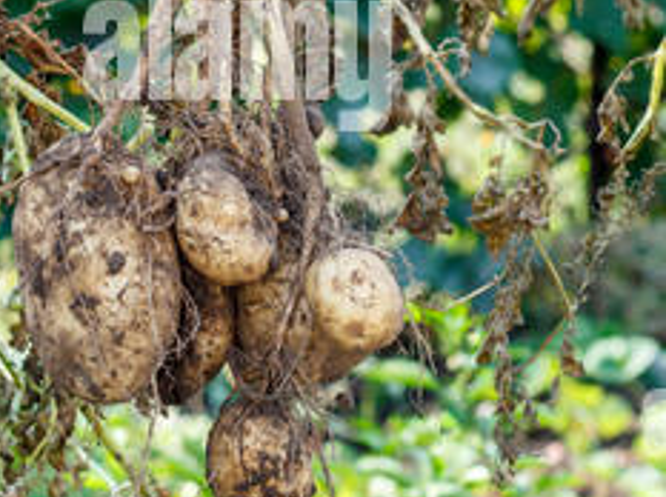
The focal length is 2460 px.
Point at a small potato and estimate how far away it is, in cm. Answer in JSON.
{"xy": [261, 464], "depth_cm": 126.2}
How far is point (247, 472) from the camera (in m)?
1.263
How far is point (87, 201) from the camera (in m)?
1.244
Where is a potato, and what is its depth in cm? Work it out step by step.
Location: (95, 275)
Edge pixels: (81, 149), (112, 401)
Size in pixels = sqrt((112 - 81)**2 + (401 - 149)**2) = 254 px
Real size ~ 12.7 cm
Depth = focal length * real size / size in pixels = 2460 * 12.7 / 254 = 123.0 cm
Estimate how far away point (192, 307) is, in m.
1.266
